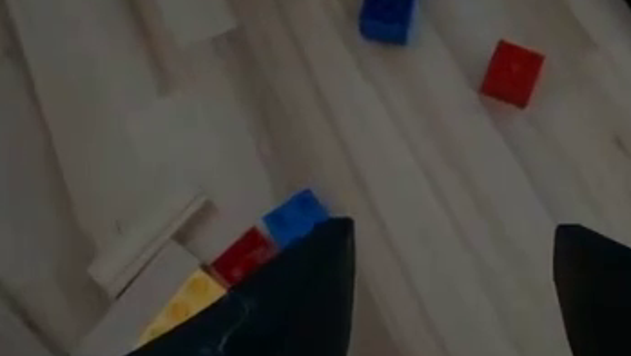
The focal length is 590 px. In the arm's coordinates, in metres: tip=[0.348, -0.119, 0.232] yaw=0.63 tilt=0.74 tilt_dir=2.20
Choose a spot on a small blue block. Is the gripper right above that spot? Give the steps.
Small blue block: at (289, 222)
Spot straight below the gripper: (425, 335)
Error right in the image ≈ -0.077 m
Error up in the image ≈ 0.059 m
Image right, in the arm's axes = (cos(yaw), sin(yaw)) = (cos(0.63), sin(0.63)) = (0.808, 0.589)
Image up, in the arm's axes = (-sin(yaw), cos(yaw)) = (-0.589, 0.808)
Move = error right × image right + error up × image up = -0.077 × (0.808, 0.589) + 0.059 × (-0.589, 0.808) = (-0.097, 0.002) m
New position = tip + move = (0.348, -0.119) + (-0.097, 0.002) = (0.251, -0.117) m
Length of the move = √((-0.097)² + 0.002²) = 0.097 m
Lined up (within 0.02 m)? 0.097 ≥ 0.02, so no
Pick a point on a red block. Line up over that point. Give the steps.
Red block: at (515, 64)
Spot straight below the gripper: (425, 335)
Error right in the image ≈ 0.059 m
Error up in the image ≈ 0.162 m
Image right, in the arm's axes = (cos(yaw), sin(yaw)) = (cos(0.63), sin(0.63)) = (0.808, 0.589)
Image up, in the arm's axes = (-sin(yaw), cos(yaw)) = (-0.589, 0.808)
Move = error right × image right + error up × image up = 0.059 × (0.808, 0.589) + 0.162 × (-0.589, 0.808) = (-0.048, 0.166) m
New position = tip + move = (0.348, -0.119) + (-0.048, 0.166) = (0.300, 0.047) m
Length of the move = √((-0.048)² + 0.166²) = 0.173 m
Lined up before moving (within 0.02 m)? 0.173 ≥ 0.02, so no
